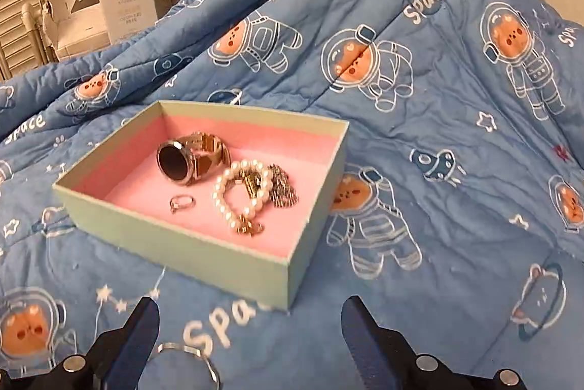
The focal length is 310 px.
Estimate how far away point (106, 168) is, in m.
0.265
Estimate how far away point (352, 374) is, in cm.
14.7
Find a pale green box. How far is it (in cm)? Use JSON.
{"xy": [270, 280], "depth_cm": 16.0}
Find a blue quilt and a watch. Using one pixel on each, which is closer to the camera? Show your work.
Blue quilt: at (493, 227), depth ≈ 19.7 cm
Watch: at (186, 159), depth ≈ 25.3 cm
Depths: 19.7 < 25.3
Closer to the camera: blue quilt
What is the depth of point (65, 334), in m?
0.171
